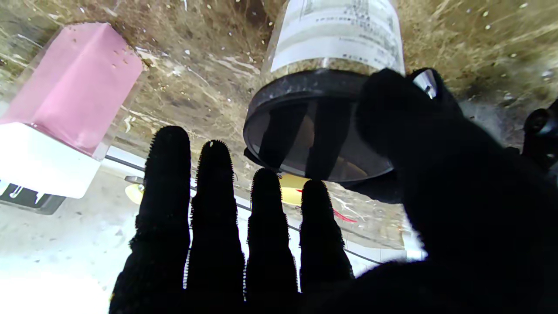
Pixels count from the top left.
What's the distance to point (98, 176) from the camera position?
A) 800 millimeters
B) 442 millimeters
B)
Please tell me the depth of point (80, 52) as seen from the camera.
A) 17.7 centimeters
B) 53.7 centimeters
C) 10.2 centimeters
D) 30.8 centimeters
A)
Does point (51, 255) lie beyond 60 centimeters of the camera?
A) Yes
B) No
B)
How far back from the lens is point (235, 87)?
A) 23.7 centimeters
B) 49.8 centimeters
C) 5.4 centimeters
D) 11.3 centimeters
A)
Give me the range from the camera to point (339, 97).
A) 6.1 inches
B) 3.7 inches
B)
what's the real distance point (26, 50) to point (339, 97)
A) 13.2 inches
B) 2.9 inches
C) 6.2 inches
A)
